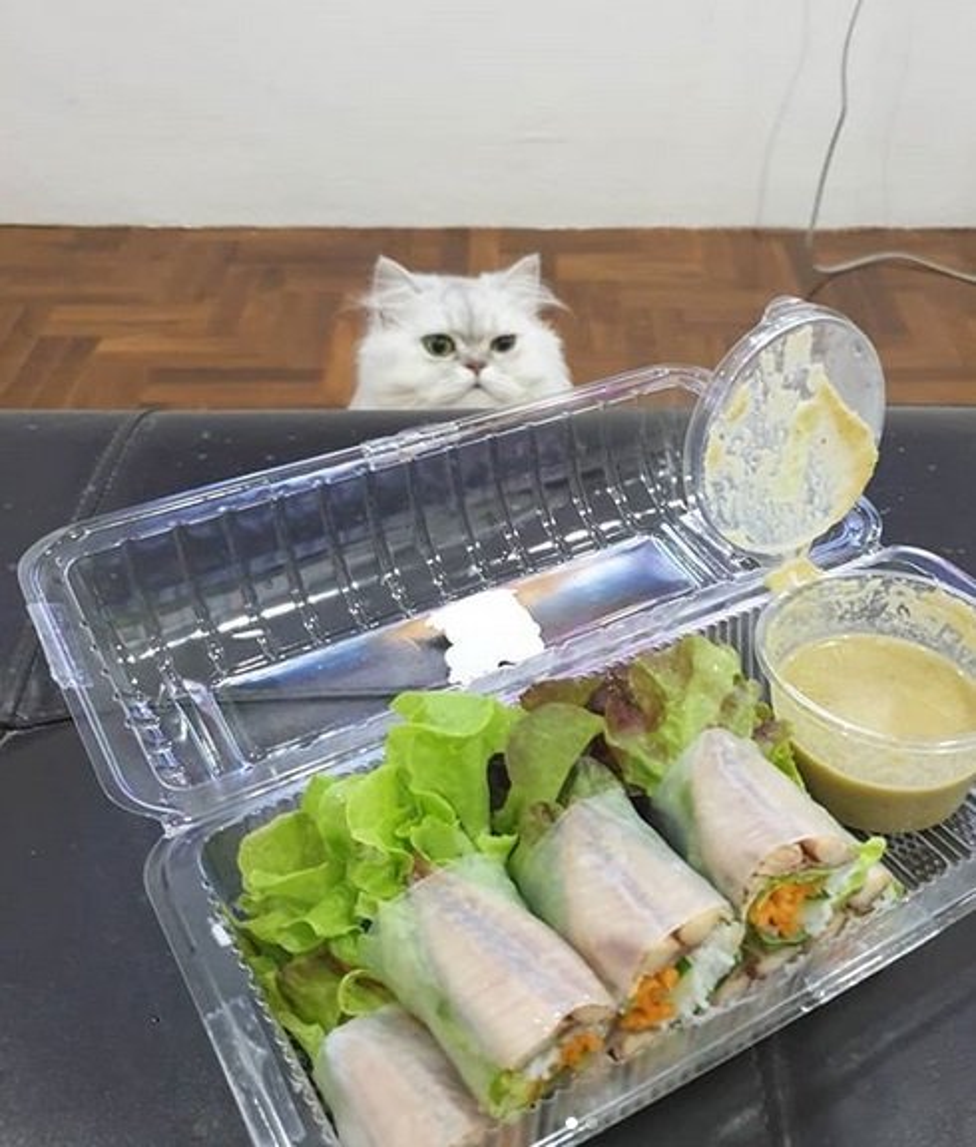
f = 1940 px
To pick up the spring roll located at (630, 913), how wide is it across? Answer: 4.4 cm.
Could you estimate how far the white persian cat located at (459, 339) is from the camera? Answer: 116.5 cm.
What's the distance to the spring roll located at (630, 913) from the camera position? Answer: 61.1 cm.
